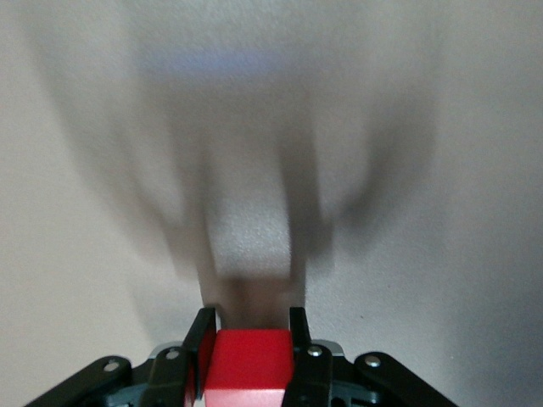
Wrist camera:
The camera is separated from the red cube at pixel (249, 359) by 134 mm.
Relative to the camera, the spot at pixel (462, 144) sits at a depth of 128 mm.
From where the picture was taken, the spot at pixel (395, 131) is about 126 mm away.
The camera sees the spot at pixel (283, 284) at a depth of 156 mm.
